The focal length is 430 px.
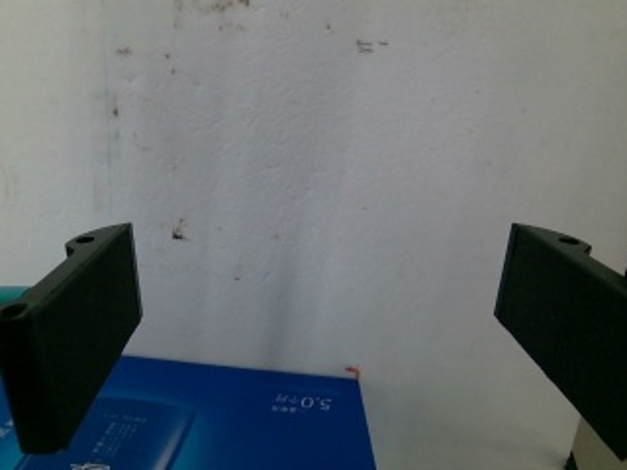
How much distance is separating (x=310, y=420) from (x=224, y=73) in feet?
0.617

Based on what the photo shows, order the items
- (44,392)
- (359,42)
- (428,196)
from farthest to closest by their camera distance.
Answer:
(428,196), (359,42), (44,392)

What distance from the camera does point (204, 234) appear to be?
241 mm

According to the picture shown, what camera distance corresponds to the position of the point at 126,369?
0.805 feet

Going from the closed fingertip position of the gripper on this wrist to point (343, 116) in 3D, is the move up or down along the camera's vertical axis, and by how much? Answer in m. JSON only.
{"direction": "up", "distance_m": 0.070}

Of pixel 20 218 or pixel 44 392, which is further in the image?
pixel 20 218

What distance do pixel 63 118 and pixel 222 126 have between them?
0.292 feet

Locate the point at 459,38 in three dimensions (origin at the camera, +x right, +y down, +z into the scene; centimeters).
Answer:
(7.3, -10.0, 22.0)

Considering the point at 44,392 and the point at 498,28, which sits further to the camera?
the point at 498,28

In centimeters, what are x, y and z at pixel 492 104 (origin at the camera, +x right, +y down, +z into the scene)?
(9.3, -6.8, 22.9)

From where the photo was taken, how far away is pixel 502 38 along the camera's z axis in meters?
0.221

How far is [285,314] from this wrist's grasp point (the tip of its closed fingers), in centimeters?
14.7

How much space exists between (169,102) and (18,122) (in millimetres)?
87

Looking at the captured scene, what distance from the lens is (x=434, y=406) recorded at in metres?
0.272

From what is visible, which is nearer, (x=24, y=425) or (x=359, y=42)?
(x=24, y=425)

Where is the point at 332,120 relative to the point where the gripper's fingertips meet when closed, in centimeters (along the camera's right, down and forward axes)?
(0.9, -6.9, 11.4)

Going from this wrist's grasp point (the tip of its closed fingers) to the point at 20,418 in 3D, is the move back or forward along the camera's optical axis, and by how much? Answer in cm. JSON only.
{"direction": "back", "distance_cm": 4.8}

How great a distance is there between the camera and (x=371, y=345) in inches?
10.25

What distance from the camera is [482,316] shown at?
0.258 m

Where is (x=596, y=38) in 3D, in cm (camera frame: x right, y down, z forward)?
(14.1, -9.8, 22.3)

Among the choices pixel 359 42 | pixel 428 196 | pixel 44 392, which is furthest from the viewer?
pixel 428 196

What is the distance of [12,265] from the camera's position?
244 mm

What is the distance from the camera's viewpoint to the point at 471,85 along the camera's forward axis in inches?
8.90

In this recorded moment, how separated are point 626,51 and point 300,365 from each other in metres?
0.241

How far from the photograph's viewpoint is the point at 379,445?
0.277 m

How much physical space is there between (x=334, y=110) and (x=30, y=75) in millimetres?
166

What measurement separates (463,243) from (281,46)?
0.147 meters
